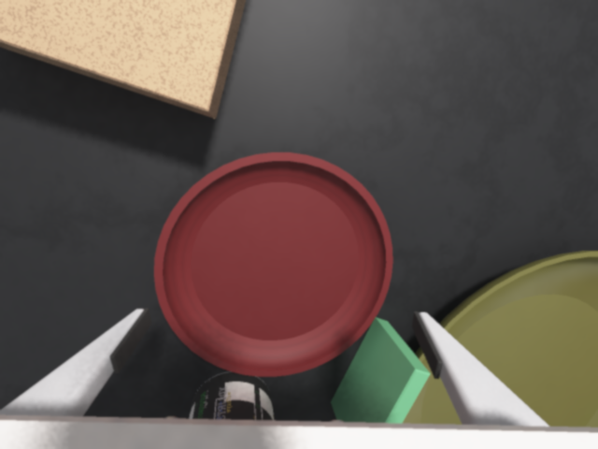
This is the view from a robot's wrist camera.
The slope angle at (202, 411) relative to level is 90 degrees.
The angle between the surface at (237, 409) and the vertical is 0 degrees.
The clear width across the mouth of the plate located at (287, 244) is 132 millimetres.
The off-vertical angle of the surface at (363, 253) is 64 degrees.
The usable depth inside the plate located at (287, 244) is 13 millimetres.
